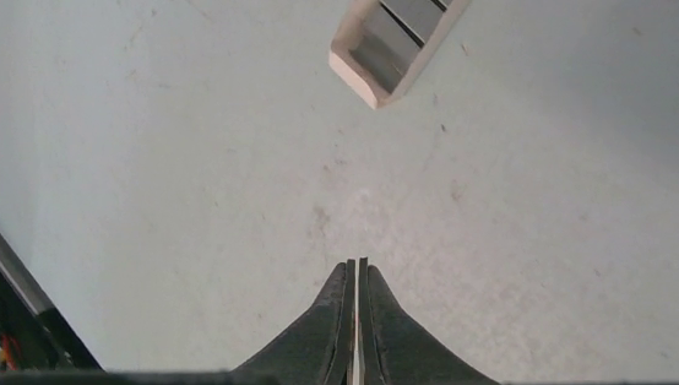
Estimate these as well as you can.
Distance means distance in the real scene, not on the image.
- straight-line distance point column 593, row 87 to point column 409, row 340: 11.8 cm
- camera distance difference point column 92, row 139 vs point column 629, row 93: 19.6 cm
- depth at point column 162, row 215: 32.7 cm
- camera depth of point column 667, row 66: 15.2 cm
- point column 409, row 340 compared to point column 440, row 163, nearer: Point column 409, row 340
- viewer distance to point column 593, row 87: 16.6 cm
